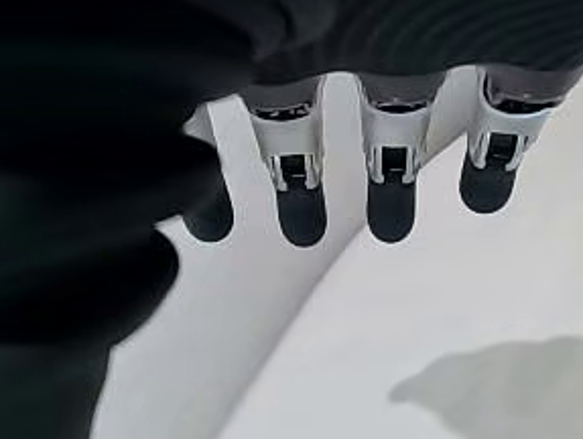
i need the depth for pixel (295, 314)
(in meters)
Approx. 0.502 m
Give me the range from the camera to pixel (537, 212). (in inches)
Approx. 13.9 in
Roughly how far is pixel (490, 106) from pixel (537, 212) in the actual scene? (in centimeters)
Approx. 23.0 cm
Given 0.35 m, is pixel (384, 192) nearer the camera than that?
Yes
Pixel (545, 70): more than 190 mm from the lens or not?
No
